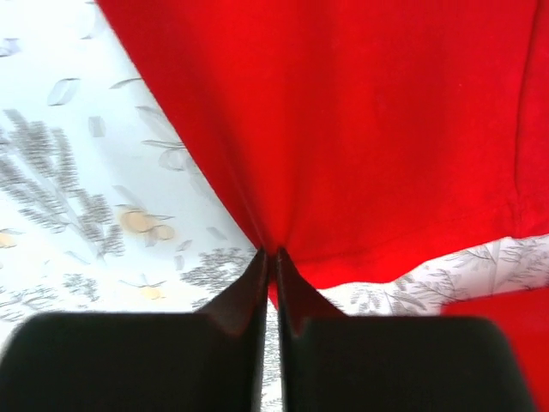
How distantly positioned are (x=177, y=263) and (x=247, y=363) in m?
0.114

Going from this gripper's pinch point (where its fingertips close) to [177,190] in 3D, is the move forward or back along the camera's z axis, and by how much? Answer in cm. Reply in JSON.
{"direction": "back", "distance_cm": 1.8}

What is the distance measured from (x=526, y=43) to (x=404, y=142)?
0.045 metres

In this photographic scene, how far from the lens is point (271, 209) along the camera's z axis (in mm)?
134

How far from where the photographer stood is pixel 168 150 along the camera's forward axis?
0.393 feet

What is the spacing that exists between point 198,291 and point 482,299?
0.151m

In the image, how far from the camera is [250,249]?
0.153m

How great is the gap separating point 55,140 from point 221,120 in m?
0.058

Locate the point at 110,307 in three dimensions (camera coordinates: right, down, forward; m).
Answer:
(-0.087, 0.052, 0.177)

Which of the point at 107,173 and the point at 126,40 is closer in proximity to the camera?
the point at 126,40

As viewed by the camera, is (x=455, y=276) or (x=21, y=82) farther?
(x=455, y=276)

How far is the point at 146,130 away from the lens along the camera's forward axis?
11.5cm

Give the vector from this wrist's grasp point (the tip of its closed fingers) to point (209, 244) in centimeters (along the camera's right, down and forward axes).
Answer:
(-2.7, -0.4, 0.0)

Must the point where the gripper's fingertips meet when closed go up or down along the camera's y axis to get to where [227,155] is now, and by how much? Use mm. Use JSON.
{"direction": "up", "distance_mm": 38}

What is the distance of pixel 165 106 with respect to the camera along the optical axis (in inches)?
4.28

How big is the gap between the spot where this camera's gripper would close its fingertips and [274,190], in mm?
33

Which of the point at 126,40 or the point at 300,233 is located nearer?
the point at 126,40

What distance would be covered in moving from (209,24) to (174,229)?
8.1 centimetres

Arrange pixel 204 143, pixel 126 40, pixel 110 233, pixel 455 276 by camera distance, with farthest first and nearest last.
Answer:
pixel 455 276 > pixel 110 233 > pixel 204 143 > pixel 126 40

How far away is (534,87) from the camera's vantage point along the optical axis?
0.367ft

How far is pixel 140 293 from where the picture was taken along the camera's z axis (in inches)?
6.68

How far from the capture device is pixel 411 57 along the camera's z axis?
0.339 ft

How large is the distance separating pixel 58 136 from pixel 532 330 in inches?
8.65

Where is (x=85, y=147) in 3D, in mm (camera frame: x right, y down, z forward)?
(-66, -22, 117)

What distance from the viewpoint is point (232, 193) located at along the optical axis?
0.131m

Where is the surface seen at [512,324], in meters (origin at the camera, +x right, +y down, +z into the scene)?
(0.118, 0.057, 0.165)

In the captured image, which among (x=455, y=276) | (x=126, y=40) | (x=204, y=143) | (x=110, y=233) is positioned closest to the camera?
(x=126, y=40)
